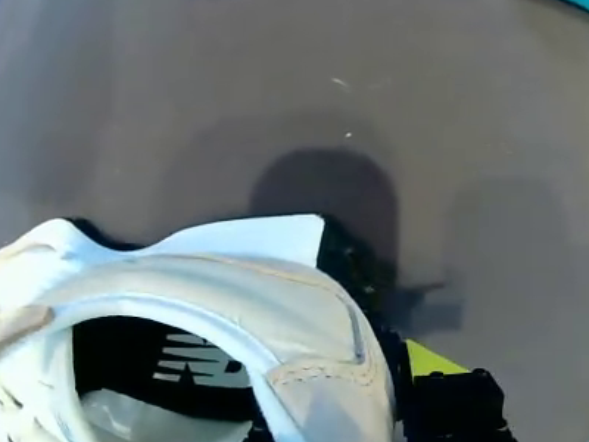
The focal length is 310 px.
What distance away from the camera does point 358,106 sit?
5.46 inches

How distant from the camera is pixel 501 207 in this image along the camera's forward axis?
13.4cm

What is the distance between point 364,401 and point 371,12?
0.169 meters

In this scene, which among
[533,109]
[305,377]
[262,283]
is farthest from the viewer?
[533,109]

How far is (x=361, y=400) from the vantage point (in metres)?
0.067

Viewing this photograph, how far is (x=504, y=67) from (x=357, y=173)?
104 mm

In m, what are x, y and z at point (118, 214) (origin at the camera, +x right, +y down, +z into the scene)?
(-0.104, -0.004, 0.159)

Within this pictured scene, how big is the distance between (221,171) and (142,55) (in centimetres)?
9.3

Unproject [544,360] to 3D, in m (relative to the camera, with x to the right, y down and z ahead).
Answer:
(0.157, 0.095, 0.139)

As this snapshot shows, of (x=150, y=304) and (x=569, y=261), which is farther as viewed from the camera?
(x=569, y=261)

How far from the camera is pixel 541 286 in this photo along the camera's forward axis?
13.5 centimetres

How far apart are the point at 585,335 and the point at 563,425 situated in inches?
3.73

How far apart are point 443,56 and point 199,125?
0.129 meters

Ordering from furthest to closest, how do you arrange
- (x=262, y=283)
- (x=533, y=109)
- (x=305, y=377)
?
(x=533, y=109), (x=262, y=283), (x=305, y=377)

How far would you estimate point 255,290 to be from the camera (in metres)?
0.087

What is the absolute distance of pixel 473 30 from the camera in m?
0.126

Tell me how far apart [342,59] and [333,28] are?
19 millimetres

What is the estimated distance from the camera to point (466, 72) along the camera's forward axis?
0.130 m

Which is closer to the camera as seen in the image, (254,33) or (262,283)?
(262,283)

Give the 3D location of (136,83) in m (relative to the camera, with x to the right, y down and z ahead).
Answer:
(-0.097, -0.077, 0.151)

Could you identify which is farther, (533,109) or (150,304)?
(533,109)

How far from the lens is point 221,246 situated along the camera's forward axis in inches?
4.95

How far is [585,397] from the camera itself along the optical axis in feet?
0.449
